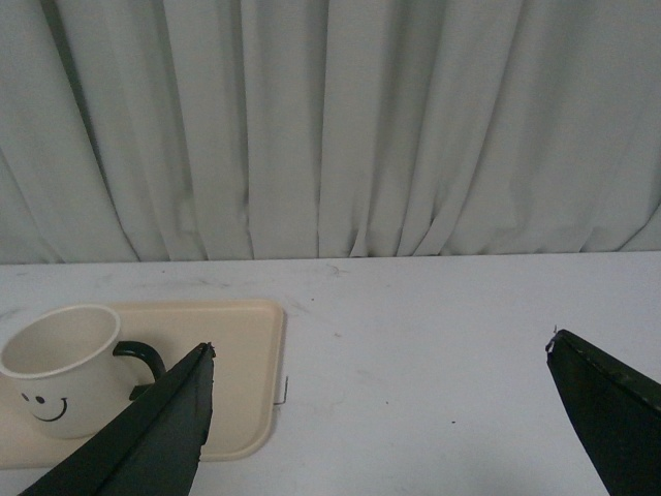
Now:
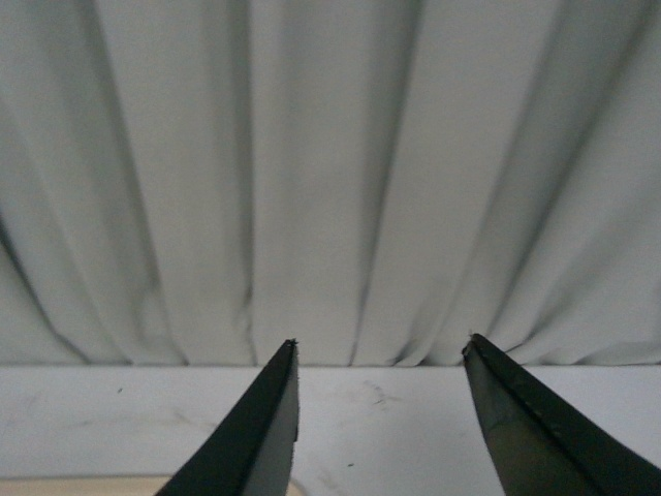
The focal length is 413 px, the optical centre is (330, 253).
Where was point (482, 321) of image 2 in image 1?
[398, 209]
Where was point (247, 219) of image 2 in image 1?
[243, 138]
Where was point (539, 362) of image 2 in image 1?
[449, 252]
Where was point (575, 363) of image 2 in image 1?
[477, 252]
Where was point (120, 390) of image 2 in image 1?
[163, 272]
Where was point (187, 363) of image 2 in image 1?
[206, 257]
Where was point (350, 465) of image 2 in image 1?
[312, 299]
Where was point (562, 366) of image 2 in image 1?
[465, 255]
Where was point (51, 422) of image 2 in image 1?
[121, 287]
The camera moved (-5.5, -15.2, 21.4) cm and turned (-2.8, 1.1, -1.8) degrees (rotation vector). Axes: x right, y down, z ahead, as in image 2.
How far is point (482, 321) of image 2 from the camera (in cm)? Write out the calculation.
Match in image 1: (398, 209)
Lens distortion: small
With the camera's turn undone = (398, 209) rotated by (2.8, -1.1, 1.8) degrees = (392, 191)
Shift in y = 191 - 321 = -130 px
Pixels from centre = 191 - 253 = -62 px
Depth = (focal length * move down - pixels from centre * move ahead) / shift = (413 * (-15.2) - (-62) * 21.4) / (-130) = (-6277.6 - (-1326.8)) / (-130) = -4950.8 / (-130) = 38.1 cm
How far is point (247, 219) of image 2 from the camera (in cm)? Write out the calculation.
Match in image 1: (243, 138)
Lens distortion: small
With the camera's turn undone = (243, 138) rotated by (2.8, -1.1, 1.8) degrees = (237, 113)
Shift in y = 113 - 219 = -106 px
Pixels from centre = 113 - 253 = -140 px
Depth = (focal length * move down - pixels from centre * move ahead) / shift = (413 * (-15.2) - (-140) * 21.4) / (-106) = (-6277.6 - (-2996)) / (-106) = -3281.6 / (-106) = 31.0 cm
